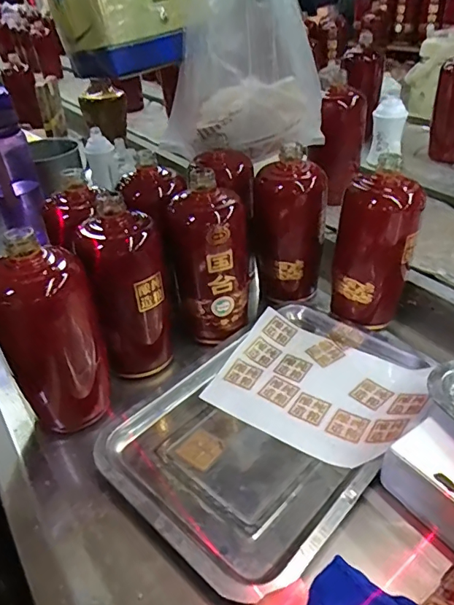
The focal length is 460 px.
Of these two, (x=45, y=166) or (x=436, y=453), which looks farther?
(x=45, y=166)

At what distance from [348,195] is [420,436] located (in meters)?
0.256

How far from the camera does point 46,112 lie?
40.59 inches

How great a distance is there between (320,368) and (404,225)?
173mm

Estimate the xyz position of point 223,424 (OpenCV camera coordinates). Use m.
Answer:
(-0.003, 0.116, 0.438)

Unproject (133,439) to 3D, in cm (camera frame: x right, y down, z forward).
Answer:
(-8.5, 12.5, 42.2)

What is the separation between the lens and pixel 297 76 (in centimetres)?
52.2

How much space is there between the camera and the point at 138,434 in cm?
42.6

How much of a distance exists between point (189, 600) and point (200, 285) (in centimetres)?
29.5

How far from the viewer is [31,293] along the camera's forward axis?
36.0 cm

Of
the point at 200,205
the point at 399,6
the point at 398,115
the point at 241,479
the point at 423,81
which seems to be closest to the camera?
the point at 241,479

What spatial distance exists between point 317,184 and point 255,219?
0.276 feet

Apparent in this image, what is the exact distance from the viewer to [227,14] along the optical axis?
49.4cm

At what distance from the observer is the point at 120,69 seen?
493 mm

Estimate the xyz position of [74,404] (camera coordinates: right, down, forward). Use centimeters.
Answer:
(-14.7, 9.9, 44.7)

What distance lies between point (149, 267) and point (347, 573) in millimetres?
301

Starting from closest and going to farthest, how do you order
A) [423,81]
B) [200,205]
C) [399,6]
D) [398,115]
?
[200,205]
[398,115]
[423,81]
[399,6]

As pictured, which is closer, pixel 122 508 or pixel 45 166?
pixel 122 508

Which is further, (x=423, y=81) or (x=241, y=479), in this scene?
(x=423, y=81)

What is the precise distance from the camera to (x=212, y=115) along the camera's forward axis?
547mm

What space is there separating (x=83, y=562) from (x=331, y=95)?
2.123ft

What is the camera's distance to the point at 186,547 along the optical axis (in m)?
0.332

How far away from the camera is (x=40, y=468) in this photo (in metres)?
0.406
